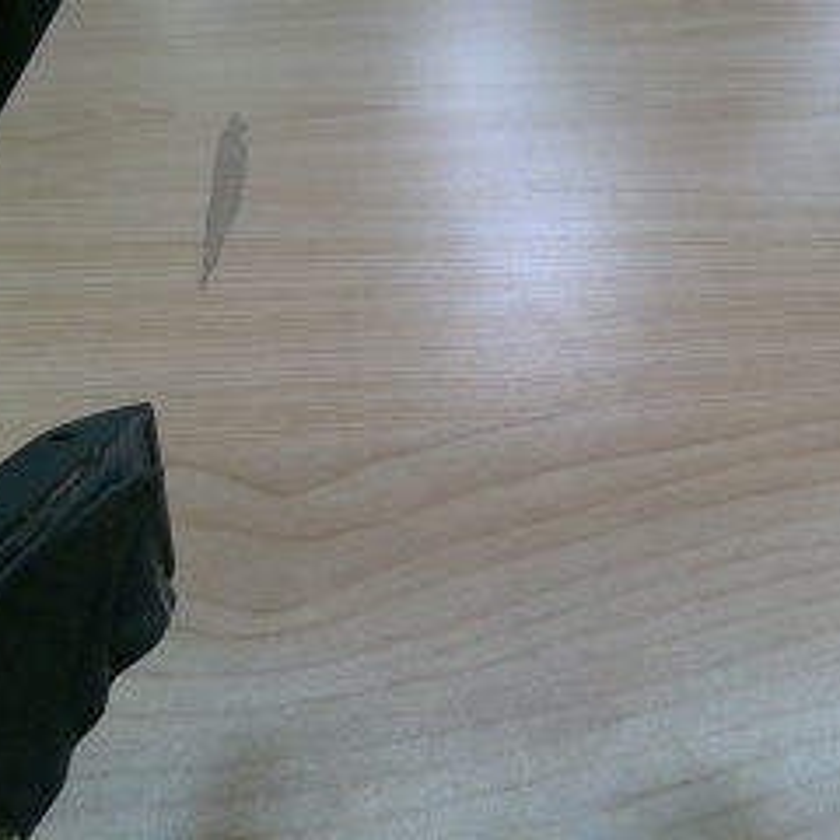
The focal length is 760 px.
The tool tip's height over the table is 30 mm.
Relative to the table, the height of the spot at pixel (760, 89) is 0 mm.
